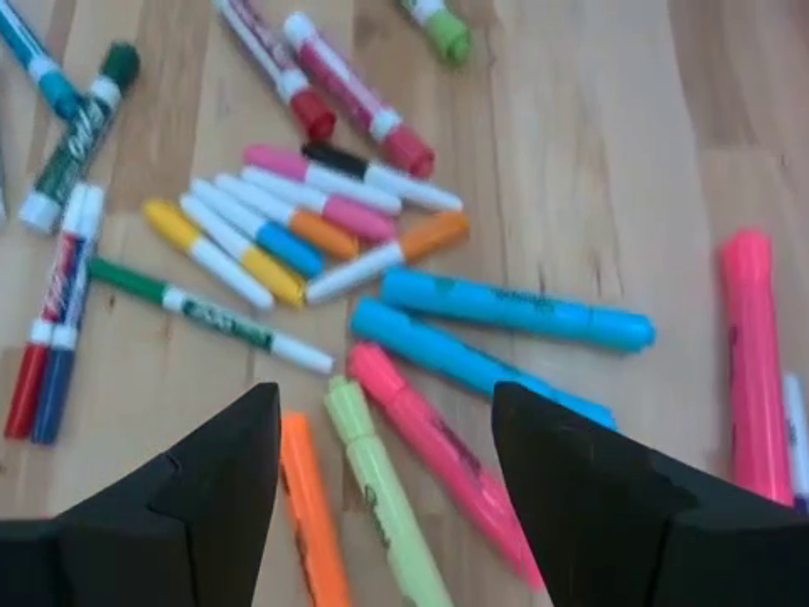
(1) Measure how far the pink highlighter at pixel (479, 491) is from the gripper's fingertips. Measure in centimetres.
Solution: 13.6 centimetres
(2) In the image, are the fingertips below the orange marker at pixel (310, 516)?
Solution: No
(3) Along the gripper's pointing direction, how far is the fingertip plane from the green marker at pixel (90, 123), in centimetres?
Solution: 21.8 centimetres
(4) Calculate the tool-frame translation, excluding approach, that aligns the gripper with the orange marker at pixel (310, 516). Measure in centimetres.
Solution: Left 2.0 centimetres, down 10.6 centimetres
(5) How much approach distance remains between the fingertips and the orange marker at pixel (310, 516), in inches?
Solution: 3.4 inches
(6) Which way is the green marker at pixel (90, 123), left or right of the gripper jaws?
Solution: Left
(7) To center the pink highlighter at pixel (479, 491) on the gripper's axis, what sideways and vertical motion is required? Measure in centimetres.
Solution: Right 4.9 centimetres, down 9.3 centimetres
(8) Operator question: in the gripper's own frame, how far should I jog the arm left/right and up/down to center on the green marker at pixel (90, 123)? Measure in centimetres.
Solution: Left 14.4 centimetres, up 4.4 centimetres
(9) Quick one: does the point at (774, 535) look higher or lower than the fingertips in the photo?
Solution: Lower
